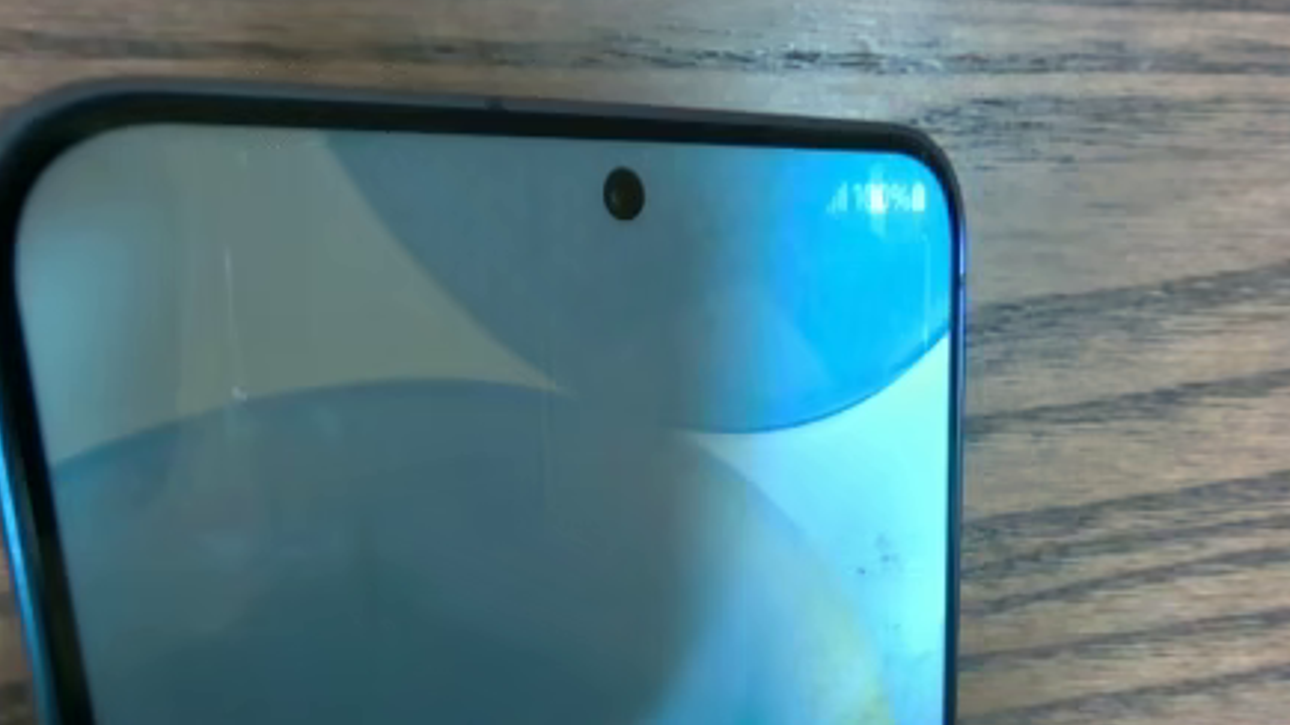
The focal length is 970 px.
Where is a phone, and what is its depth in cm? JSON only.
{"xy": [468, 375], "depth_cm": 7.0}
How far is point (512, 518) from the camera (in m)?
0.073
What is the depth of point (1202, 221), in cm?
9.2
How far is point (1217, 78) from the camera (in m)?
0.089
